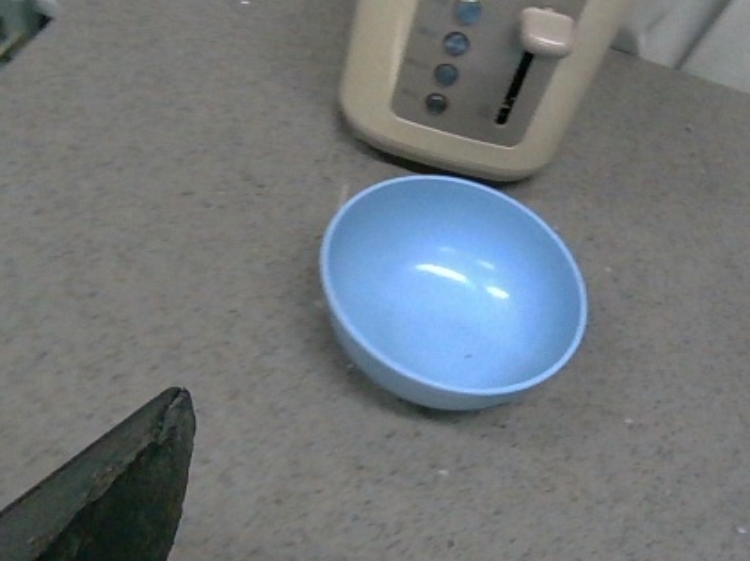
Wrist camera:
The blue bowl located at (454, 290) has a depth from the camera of 0.410m.
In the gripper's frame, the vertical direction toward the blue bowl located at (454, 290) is down.
